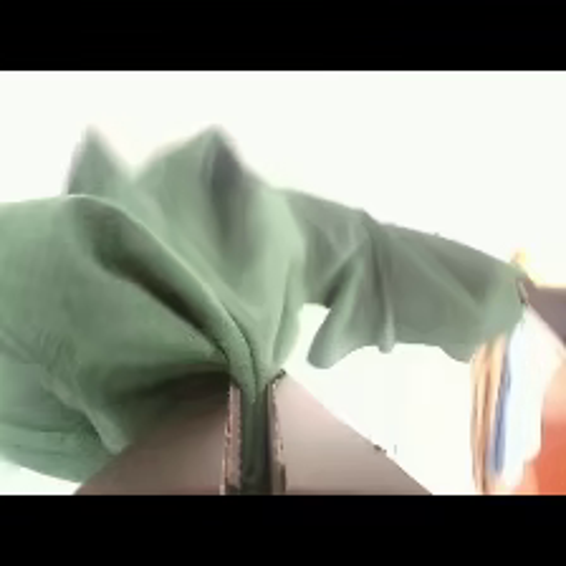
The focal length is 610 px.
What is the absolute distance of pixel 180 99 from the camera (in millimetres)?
469

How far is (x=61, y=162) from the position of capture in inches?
15.10

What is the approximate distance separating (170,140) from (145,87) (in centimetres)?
4.4

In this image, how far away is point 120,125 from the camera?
42.1cm

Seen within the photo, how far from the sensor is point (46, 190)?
1.233 ft

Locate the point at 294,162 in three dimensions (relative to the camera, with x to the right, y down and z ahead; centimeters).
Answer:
(2.9, -12.5, 58.4)

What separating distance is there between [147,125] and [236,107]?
0.111 meters

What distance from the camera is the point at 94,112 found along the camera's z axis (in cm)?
40.1

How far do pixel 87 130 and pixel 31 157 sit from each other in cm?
4.7

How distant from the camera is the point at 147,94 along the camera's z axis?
439mm

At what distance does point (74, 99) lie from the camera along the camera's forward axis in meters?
0.387

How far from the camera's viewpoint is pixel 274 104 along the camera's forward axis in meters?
0.573

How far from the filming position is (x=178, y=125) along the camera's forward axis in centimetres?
46.9

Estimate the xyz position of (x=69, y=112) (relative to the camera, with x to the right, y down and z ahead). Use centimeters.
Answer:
(-12.3, -11.5, 38.5)

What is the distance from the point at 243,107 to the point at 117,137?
154mm

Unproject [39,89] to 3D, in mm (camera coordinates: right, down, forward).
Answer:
(-135, -123, 366)
